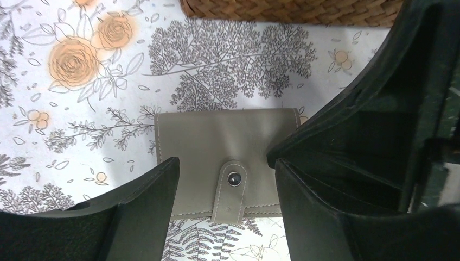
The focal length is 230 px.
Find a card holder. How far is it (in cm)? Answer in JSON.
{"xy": [221, 141], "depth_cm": 16.6}
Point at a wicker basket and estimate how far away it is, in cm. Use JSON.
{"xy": [363, 13], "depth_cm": 16.2}
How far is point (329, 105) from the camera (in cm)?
12.2
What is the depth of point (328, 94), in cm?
18.4
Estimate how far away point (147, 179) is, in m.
0.103
